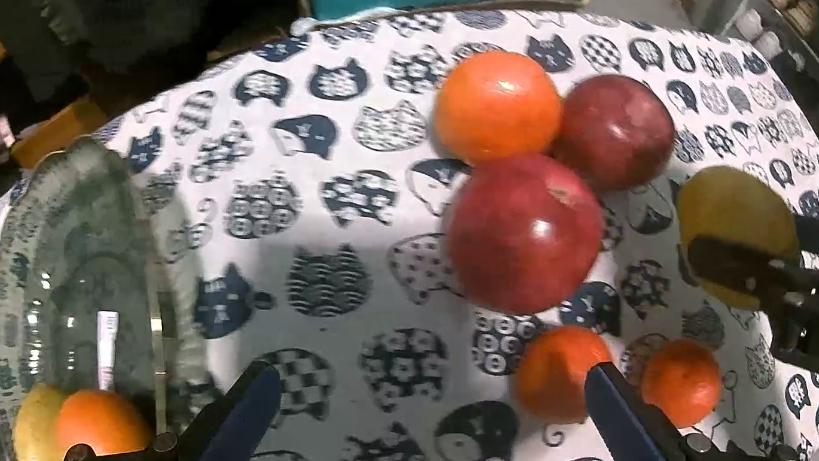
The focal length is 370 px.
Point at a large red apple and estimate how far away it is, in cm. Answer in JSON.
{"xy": [524, 230], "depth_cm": 13.1}
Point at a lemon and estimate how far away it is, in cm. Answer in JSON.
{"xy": [724, 203], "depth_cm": 12.0}
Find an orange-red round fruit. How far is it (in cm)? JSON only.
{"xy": [498, 103], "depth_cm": 15.7}
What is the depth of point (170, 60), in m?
0.487
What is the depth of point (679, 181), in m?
0.222
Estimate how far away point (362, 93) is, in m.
0.209
